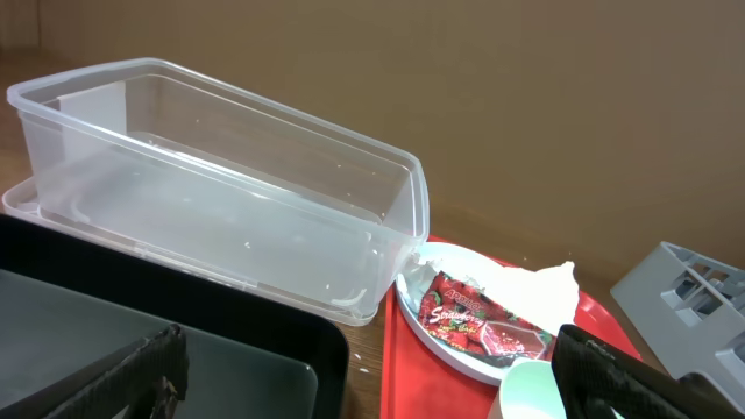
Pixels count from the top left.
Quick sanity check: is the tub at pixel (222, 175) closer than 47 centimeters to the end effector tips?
Yep
